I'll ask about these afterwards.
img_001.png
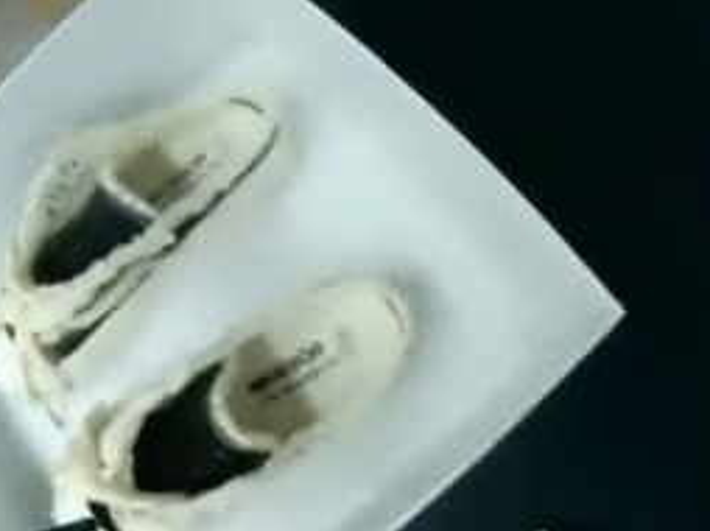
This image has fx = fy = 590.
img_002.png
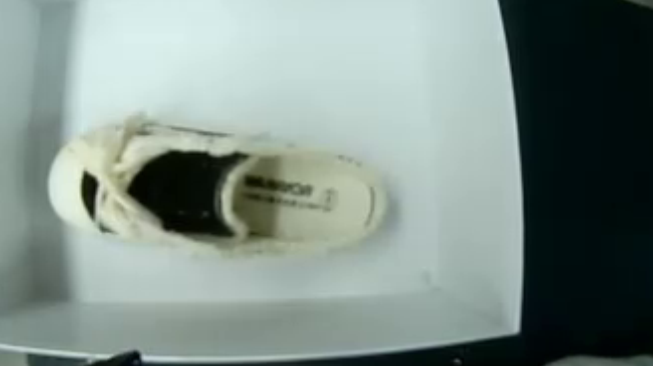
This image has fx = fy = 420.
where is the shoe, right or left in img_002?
left

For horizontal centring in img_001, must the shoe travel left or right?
right

